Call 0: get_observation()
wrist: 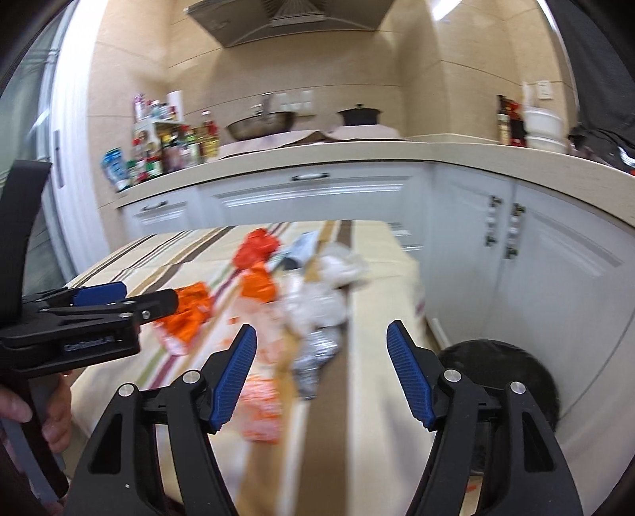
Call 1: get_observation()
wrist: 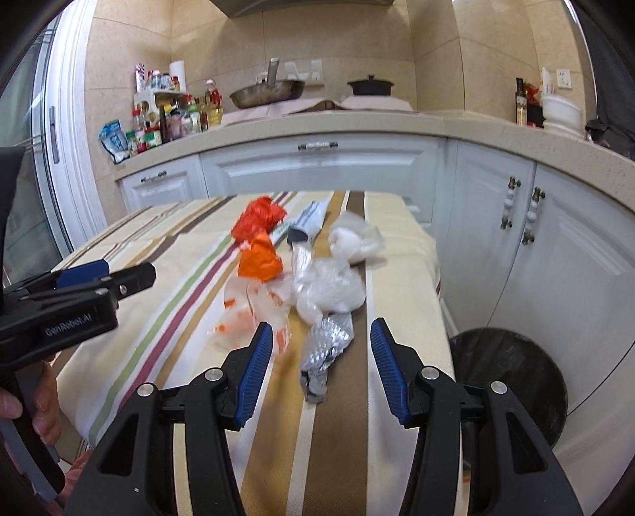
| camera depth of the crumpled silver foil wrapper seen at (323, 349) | 0.133 m |
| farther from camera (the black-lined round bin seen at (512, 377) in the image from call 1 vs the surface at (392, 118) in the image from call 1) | the surface at (392, 118) in the image from call 1 |
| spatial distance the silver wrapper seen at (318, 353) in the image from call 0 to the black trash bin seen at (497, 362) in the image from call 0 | 0.399 m |
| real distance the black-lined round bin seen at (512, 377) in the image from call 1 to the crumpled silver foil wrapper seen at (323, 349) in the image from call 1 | 0.425 m |
